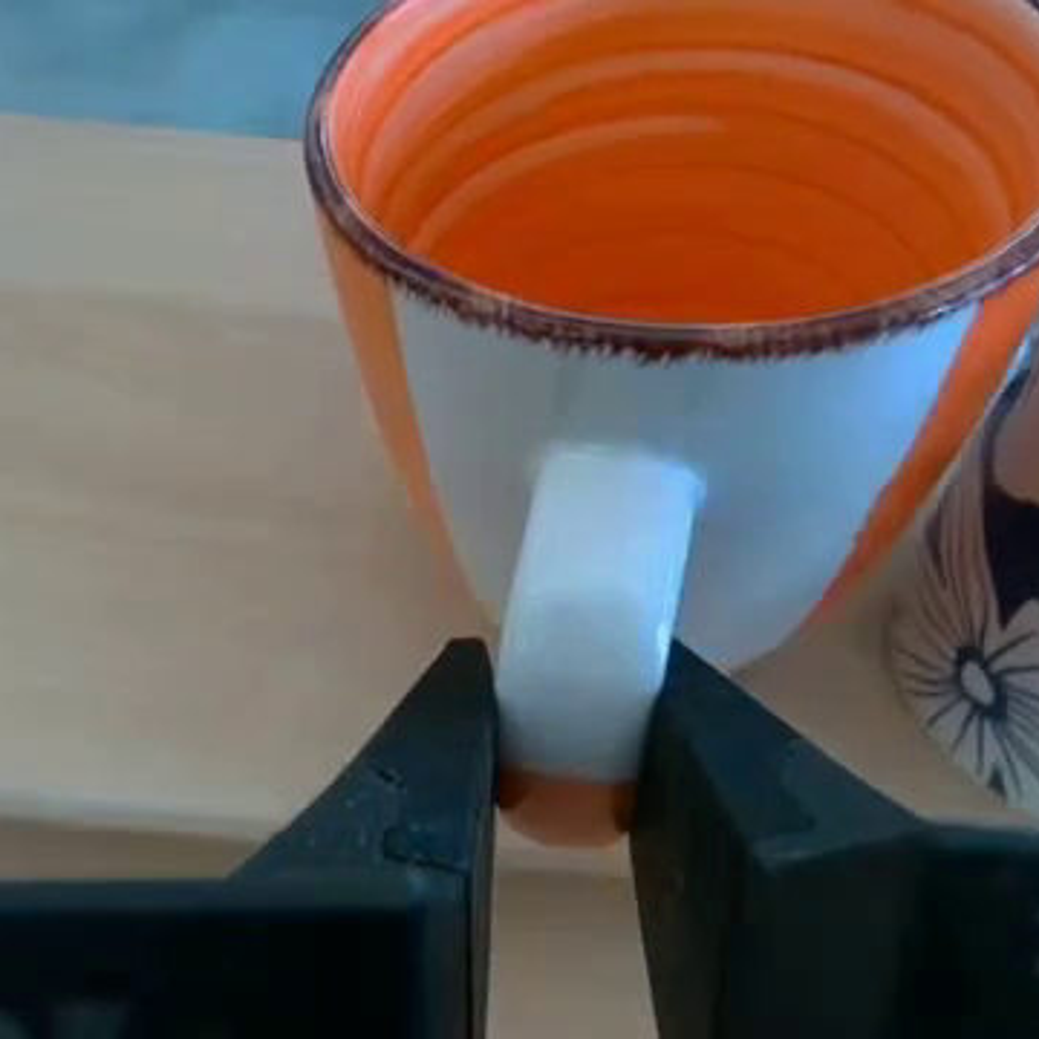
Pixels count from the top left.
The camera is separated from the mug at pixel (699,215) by 14.8 cm.
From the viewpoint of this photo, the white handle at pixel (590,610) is 9.0 cm away.
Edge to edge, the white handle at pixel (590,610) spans 1.6 cm.
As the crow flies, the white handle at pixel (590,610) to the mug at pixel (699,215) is 8.5 cm.
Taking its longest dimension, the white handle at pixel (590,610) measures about 3.3 cm.
